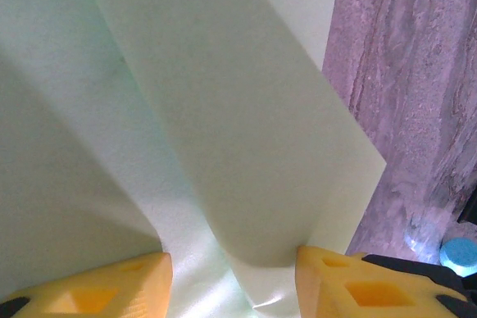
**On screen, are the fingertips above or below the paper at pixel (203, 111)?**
below

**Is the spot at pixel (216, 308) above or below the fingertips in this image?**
below

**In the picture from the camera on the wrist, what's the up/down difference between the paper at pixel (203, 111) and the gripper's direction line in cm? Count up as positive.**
+5

